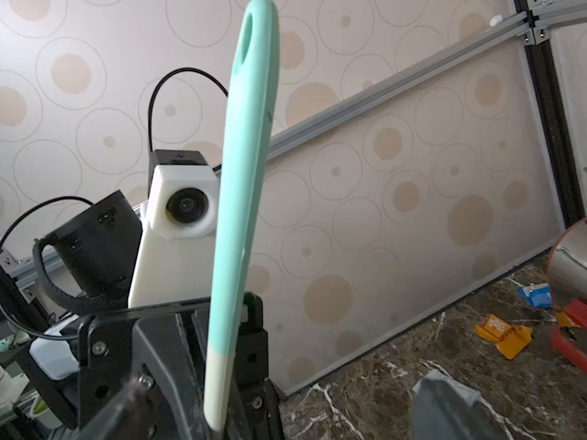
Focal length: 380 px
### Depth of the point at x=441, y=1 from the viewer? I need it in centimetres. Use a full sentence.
The z-distance from the camera to the point at x=441, y=1 is 66.1 cm.

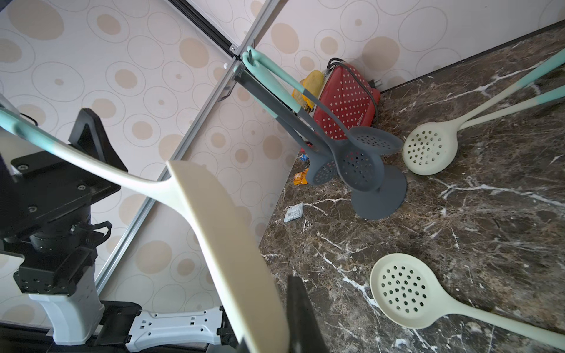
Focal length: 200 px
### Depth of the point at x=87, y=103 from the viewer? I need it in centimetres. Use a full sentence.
The z-distance from the camera to the point at x=87, y=103 is 59.5 cm.

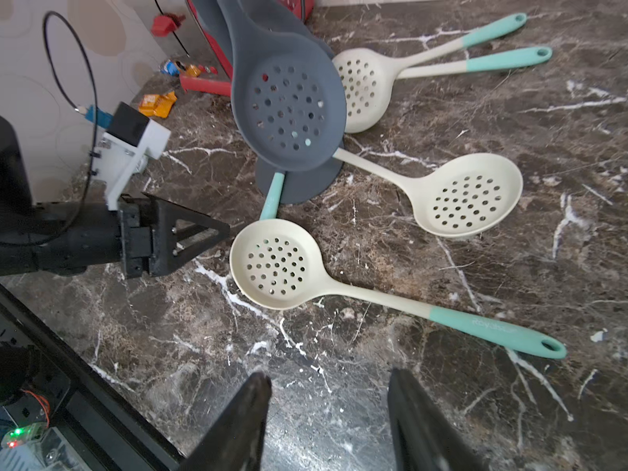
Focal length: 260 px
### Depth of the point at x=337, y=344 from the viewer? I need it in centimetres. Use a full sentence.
The z-distance from the camera to the point at x=337, y=344 is 27.5 cm.

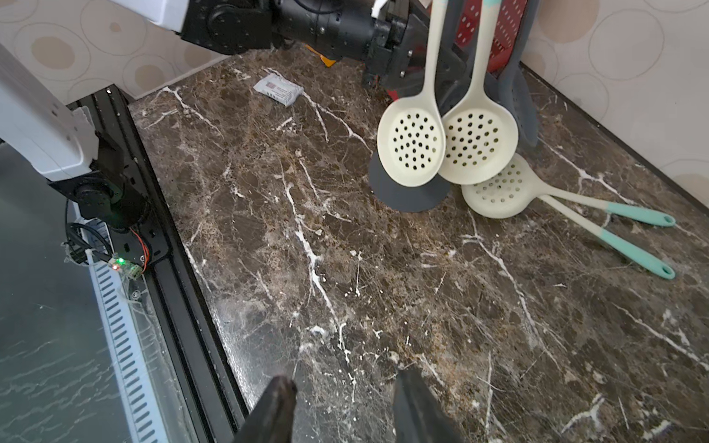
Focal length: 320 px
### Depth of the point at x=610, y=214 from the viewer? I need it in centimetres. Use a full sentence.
The z-distance from the camera to the point at x=610, y=214 is 50.8 cm.

